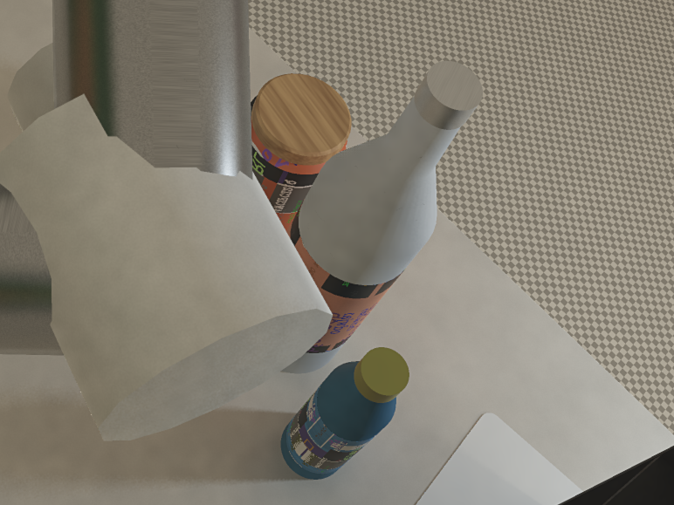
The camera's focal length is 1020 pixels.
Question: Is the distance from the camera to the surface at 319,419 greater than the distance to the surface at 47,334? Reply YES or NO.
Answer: YES

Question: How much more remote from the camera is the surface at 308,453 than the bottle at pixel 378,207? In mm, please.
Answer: 109 mm, approximately.

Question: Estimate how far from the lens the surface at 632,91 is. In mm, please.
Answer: 1992 mm, roughly.

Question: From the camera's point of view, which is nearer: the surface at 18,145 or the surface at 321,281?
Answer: Closer: the surface at 18,145

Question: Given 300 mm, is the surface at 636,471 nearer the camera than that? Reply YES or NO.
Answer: NO

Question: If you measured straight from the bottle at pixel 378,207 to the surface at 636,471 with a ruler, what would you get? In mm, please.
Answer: 246 mm

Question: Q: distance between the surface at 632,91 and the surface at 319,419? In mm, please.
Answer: ~1539 mm

